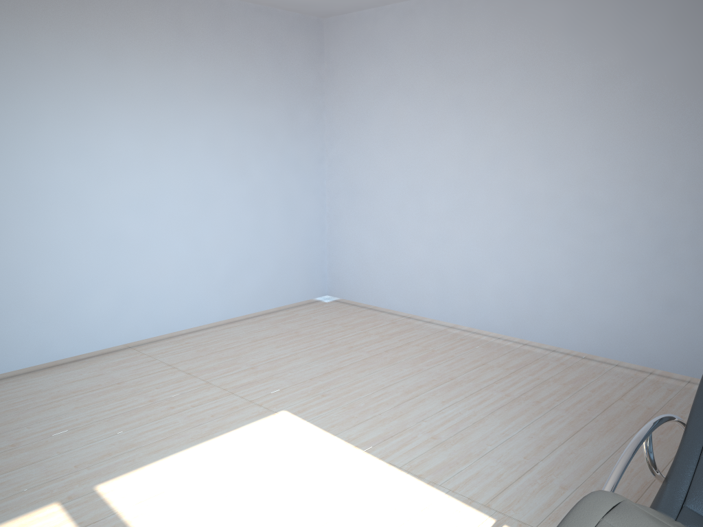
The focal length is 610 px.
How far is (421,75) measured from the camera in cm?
548

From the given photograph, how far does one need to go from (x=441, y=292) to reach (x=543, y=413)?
2.01 meters

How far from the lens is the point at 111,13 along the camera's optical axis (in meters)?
4.64

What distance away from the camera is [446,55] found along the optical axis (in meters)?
5.28

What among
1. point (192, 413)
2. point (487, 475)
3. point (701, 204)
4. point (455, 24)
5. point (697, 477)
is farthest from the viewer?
point (455, 24)

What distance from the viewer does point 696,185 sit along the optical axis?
13.4 feet

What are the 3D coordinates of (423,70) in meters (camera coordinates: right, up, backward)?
(0.65, 1.73, -5.46)

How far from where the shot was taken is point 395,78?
568 centimetres

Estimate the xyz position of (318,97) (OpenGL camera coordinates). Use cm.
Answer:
(-34, 172, -627)

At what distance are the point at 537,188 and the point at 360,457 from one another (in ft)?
8.90

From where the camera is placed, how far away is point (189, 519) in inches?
106

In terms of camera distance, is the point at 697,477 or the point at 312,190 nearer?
the point at 697,477

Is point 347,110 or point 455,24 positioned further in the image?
point 347,110

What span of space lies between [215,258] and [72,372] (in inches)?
63.4

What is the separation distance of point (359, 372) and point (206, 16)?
3282 millimetres

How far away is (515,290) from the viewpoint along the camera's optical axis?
5121 mm

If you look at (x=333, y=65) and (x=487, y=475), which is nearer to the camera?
(x=487, y=475)

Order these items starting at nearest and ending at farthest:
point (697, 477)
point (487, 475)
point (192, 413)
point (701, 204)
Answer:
1. point (697, 477)
2. point (487, 475)
3. point (192, 413)
4. point (701, 204)

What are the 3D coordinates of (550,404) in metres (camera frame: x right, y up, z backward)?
(1.28, -0.91, -3.92)

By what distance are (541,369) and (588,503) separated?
3.08m

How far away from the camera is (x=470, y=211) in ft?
17.5

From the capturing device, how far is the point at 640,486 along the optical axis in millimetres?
2955

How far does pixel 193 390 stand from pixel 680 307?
3429mm
